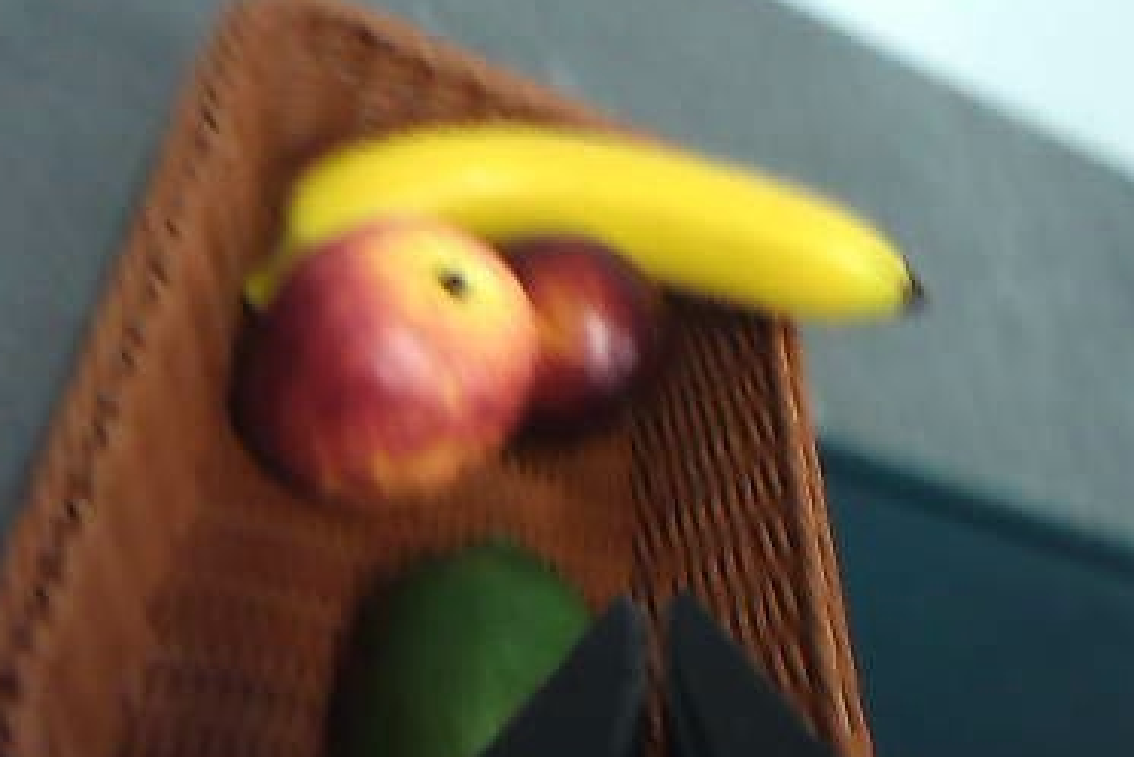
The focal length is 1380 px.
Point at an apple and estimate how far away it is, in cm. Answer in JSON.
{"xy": [393, 351], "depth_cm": 32.6}
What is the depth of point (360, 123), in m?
0.432
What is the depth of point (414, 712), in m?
0.284
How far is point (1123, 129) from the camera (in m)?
0.867
